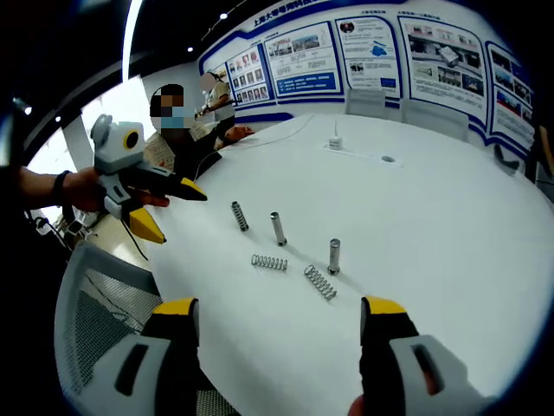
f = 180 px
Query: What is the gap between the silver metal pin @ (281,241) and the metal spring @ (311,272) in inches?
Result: ~2 inches
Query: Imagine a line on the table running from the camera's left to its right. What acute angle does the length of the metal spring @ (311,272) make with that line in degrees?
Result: ~62°
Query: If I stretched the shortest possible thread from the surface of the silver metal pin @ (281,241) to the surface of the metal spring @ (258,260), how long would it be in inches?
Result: ~1 inch
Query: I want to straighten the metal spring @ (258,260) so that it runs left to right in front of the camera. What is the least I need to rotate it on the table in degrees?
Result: ~18°
